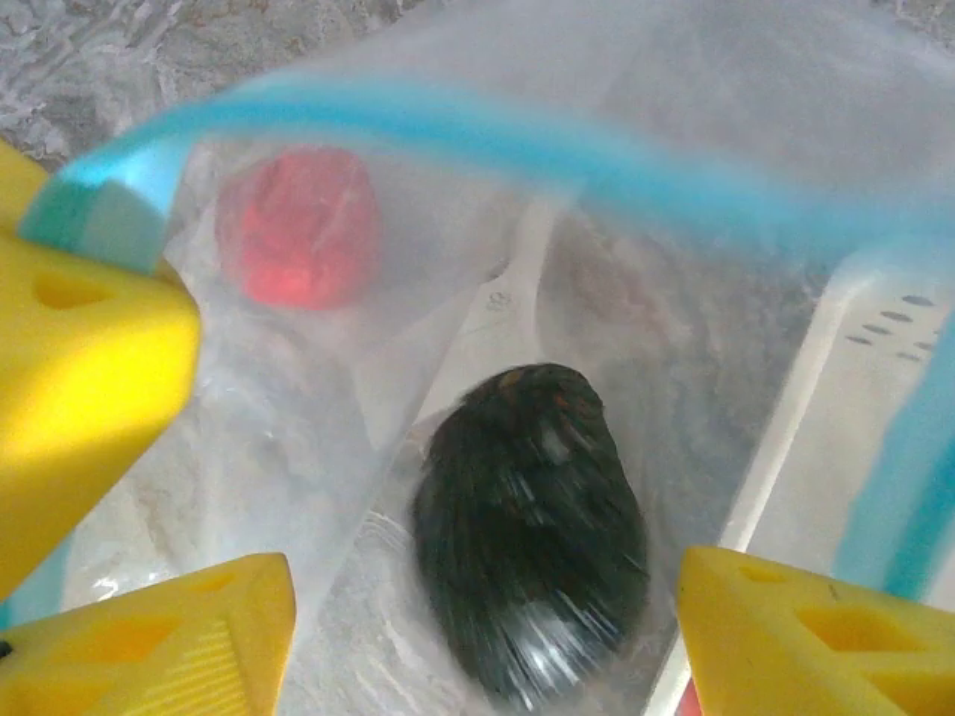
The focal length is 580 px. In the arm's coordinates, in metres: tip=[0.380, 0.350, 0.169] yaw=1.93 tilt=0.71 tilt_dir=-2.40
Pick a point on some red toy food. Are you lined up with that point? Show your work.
Red toy food: pixel (297, 225)
Where the gripper would land if it went straight down: (597, 519)
Error right in the picture ≈ -0.104 m
Error up in the picture ≈ 0.116 m
Picture right, in the arm's axes = (cos(yaw), sin(yaw)) = (cos(1.93), sin(1.93)) = (-0.352, 0.936)
Picture up, in the arm's axes = (-sin(yaw), cos(yaw)) = (-0.936, -0.352)
Move = error right · picture right + error up · picture up = -0.104 · (-0.352, 0.936) + 0.116 · (-0.936, -0.352) = (-0.072, -0.138) m
New position = tip + move = (0.380, 0.350) + (-0.072, -0.138) = (0.308, 0.212) m
Distance to move = √((-0.072)² + (-0.138)²) = 0.156 m
Lined up (within 0.02 m)? 0.156 ≥ 0.02, so no
